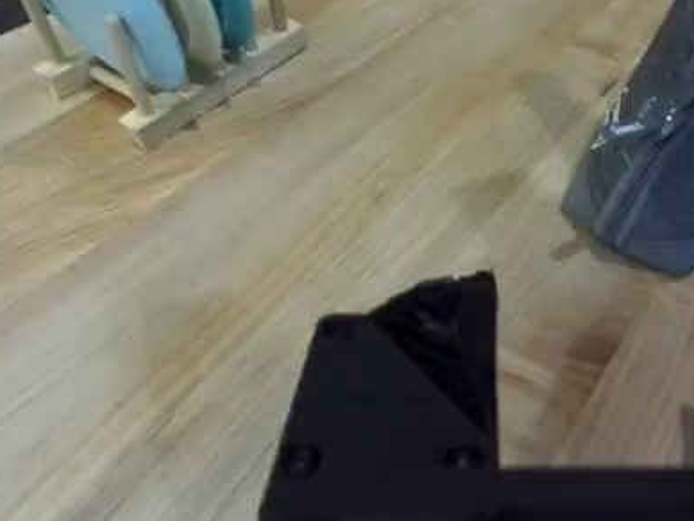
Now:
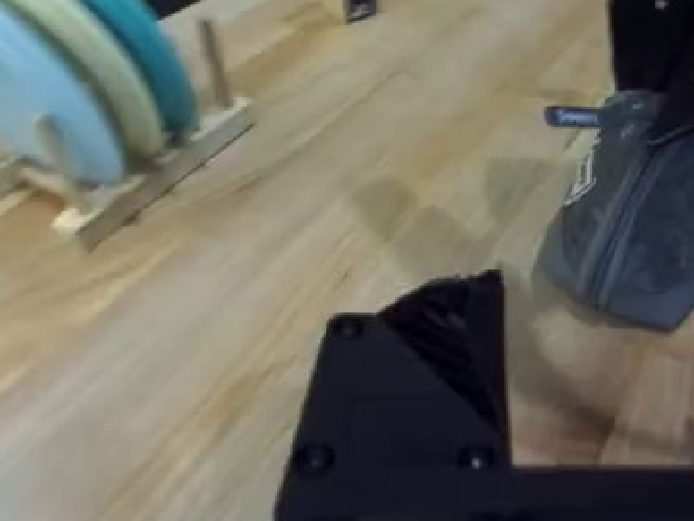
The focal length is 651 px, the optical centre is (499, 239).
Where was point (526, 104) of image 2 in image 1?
[566, 51]
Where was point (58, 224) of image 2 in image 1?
[123, 122]
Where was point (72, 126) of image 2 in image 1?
[142, 30]
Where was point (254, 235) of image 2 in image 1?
[300, 150]
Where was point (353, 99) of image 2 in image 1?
[400, 32]
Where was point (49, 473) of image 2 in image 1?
[109, 337]
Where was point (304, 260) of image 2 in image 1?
[344, 177]
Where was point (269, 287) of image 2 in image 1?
[310, 198]
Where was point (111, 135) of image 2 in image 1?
[178, 41]
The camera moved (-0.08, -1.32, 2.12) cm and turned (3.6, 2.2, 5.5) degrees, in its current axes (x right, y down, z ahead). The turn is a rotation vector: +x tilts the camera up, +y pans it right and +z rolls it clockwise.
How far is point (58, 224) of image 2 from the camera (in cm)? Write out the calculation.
Same point in image 1: (123, 122)
Lens distortion: small
With the camera's turn undone = (123, 122) rotated by (-3.6, -2.2, -5.5) degrees = (84, 200)
Shift in x = 84 - 58 = 26 px
Pixels from centre = 84 - 499 = -415 px
Depth = (focal length * move right - pixels from centre * move ahead) / shift = (651 * (-0.08) - (-415) * 2.12) / 26 = (-52.08 - (-879.8)) / 26 = 827.72 / 26 = 31.8 cm
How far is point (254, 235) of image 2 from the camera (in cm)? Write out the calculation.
Same point in image 1: (300, 150)
Lens distortion: small
With the camera's turn undone = (300, 150) rotated by (-3.6, -2.2, -5.5) degrees = (268, 211)
Shift in y = 211 - 235 = -24 px
Pixels from centre = 211 - 239 = -28 px
Depth = (focal length * move down - pixels from centre * move ahead) / shift = (651 * (-1.32) - (-28) * 2.12) / (-24) = (-859.32 - (-59.36)) / (-24) = -799.96 / (-24) = 33.3 cm
